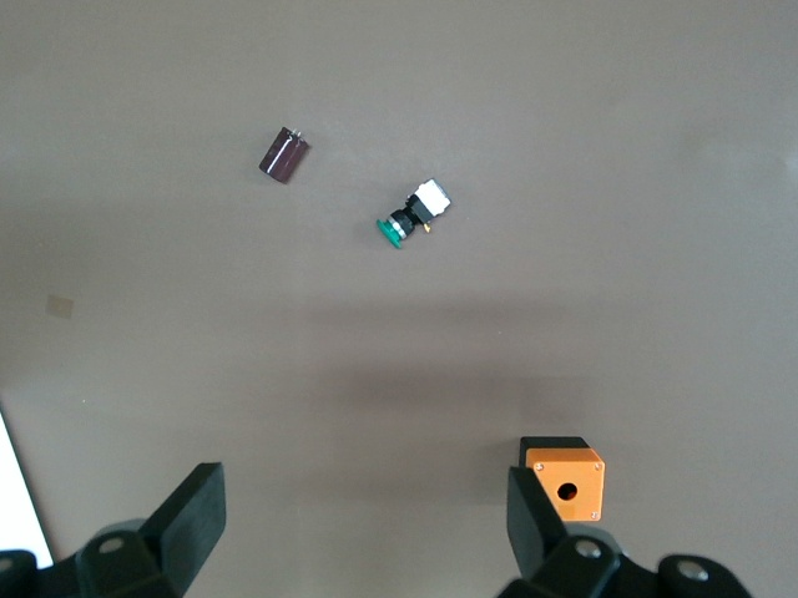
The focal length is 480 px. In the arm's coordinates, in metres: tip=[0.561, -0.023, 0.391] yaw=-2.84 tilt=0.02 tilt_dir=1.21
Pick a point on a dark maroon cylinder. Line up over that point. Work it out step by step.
Dark maroon cylinder: at (287, 152)
Going straight down, the gripper lands at: (393, 308)
Gap right in the picture ≈ -0.108 m
Gap up in the picture ≈ 0.170 m
Picture right, in the arm's axes = (cos(yaw), sin(yaw)) = (cos(-2.84), sin(-2.84)) = (-0.955, -0.297)
Picture up, in the arm's axes = (-sin(yaw), cos(yaw)) = (0.297, -0.955)
Move = gap right × picture right + gap up × picture up = -0.108 × (-0.955, -0.297) + 0.170 × (0.297, -0.955) = (0.154, -0.130) m
Goal = tip + move = (0.561, -0.023) + (0.154, -0.130) = (0.715, -0.153) m
Distance to move = √(0.154² + (-0.130)²) = 0.202 m
Lined up before moving (within 0.02 m)? 0.202 ≥ 0.02, so no
